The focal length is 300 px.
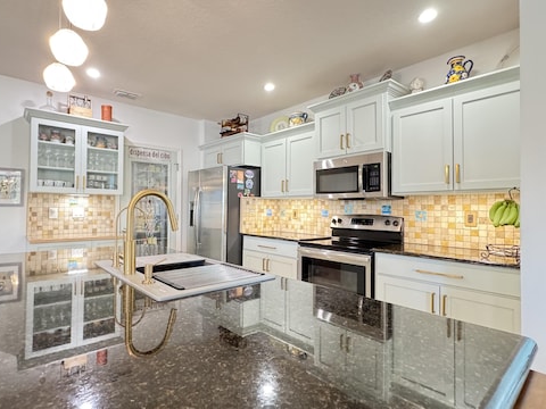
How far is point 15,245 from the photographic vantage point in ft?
9.48

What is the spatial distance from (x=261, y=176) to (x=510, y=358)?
3.50 metres

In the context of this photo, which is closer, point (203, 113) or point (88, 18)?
point (88, 18)

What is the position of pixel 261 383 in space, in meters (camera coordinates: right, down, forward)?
(-0.02, 0.29, 0.49)

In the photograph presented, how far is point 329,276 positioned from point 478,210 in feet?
4.10

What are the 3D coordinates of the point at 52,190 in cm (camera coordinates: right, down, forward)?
(-233, -15, 293)

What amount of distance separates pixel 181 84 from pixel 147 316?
298cm

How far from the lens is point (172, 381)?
470mm

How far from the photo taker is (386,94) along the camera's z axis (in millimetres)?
2711

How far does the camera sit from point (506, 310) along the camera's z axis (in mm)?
1927

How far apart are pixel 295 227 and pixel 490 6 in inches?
105

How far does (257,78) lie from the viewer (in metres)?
3.12

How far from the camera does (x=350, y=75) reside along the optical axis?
311 cm

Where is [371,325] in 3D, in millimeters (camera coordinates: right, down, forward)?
(239, 302, 789)

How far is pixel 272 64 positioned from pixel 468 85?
60.8 inches

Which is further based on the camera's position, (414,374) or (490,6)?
(490,6)

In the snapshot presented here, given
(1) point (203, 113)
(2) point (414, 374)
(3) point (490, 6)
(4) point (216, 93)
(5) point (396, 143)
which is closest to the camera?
(2) point (414, 374)

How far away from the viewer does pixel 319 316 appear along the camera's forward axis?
84 cm

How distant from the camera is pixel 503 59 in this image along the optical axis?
7.86 ft

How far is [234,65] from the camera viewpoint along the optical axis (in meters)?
2.81

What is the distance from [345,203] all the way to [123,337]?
3.00 metres

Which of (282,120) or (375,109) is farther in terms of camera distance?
(282,120)

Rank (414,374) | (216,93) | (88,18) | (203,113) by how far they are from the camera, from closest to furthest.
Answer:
(414,374) < (88,18) < (216,93) < (203,113)
